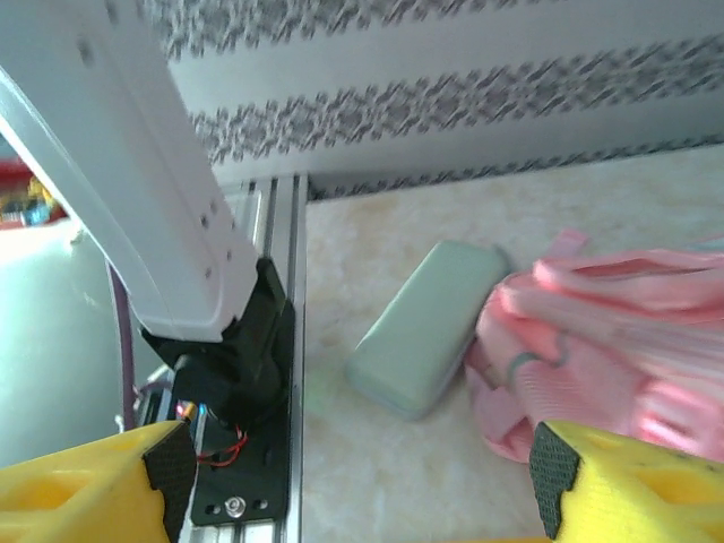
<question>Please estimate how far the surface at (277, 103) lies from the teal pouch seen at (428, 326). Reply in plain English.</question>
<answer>approx 32.8 cm</answer>
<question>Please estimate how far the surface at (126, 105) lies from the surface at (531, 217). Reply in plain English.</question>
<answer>approx 42.5 cm</answer>
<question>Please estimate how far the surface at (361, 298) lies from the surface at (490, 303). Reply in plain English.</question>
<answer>approx 13.8 cm</answer>
